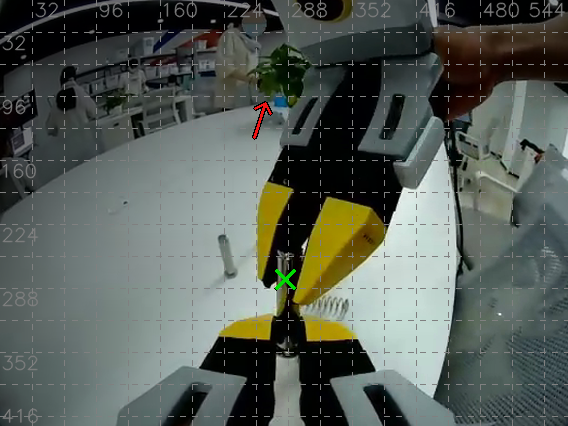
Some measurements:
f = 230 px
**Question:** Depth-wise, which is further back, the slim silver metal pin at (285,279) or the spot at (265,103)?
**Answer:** The spot at (265,103) is further.

